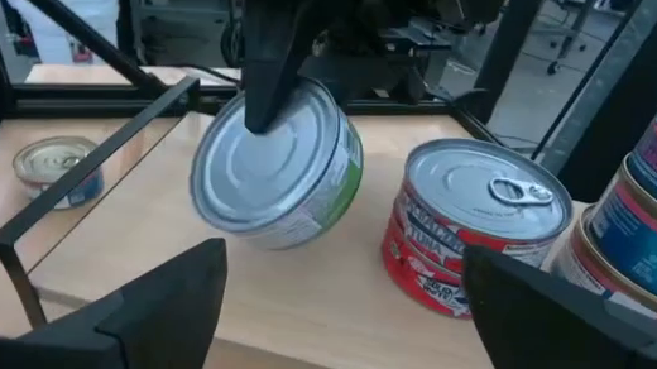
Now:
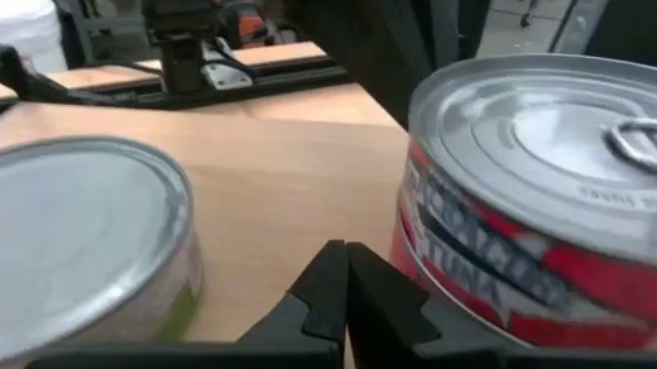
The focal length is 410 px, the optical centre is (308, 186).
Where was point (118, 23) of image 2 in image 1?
[168, 11]
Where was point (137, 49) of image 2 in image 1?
[175, 38]
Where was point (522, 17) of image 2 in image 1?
[550, 64]
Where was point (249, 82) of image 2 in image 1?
hidden
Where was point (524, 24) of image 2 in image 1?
[551, 72]
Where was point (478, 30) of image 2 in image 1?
[505, 74]
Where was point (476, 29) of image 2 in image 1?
[504, 72]
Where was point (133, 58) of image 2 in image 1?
[176, 46]
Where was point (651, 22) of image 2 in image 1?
out of view
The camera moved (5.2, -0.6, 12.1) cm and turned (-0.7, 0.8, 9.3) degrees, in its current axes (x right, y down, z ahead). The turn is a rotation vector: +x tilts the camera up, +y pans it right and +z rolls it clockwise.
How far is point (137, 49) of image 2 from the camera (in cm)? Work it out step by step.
Same point in image 1: (175, 38)
Lens distortion: small
Without the rotation = (175, 38) rotated by (0.7, -0.8, -9.3) degrees = (145, 56)
Parallax in x = 145 − 137 = 8 px, too small to triangulate
Depth ≈ 272.0 cm
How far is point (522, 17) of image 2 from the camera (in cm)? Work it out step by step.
Same point in image 1: (550, 64)
Lens distortion: small
Without the rotation = (550, 64) rotated by (0.7, -0.8, -9.3) degrees = (520, 23)
Parallax in y = 23 − 17 = 6 px, too small to triangulate
Depth ≈ 351.6 cm
